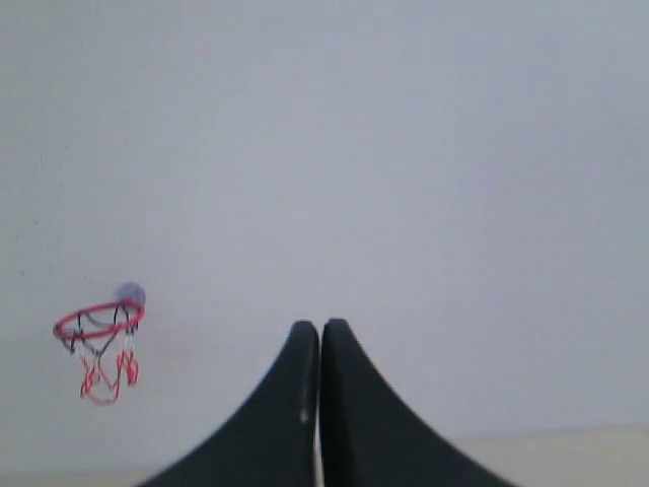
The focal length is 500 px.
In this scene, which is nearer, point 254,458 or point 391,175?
point 254,458

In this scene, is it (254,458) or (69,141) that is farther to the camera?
(69,141)

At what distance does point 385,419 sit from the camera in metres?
0.075

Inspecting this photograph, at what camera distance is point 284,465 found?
0.062 meters

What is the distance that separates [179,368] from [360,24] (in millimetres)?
519

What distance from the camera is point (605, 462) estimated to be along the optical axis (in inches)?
24.09

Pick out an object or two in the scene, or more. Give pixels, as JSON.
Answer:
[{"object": "hoop", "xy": [99, 323]}]

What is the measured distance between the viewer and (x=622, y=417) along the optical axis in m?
0.684

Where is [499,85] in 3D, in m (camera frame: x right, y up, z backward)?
(0.224, 0.174, -0.640)

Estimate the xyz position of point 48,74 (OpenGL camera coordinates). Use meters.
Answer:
(-0.361, 0.194, -0.662)

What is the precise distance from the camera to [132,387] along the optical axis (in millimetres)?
699

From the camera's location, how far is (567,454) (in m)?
0.639

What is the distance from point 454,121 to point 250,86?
268 mm

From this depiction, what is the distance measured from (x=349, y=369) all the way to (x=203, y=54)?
63.3 cm

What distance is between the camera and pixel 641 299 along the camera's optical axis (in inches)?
26.23

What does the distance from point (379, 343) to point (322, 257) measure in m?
0.141

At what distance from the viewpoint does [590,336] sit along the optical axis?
674 millimetres
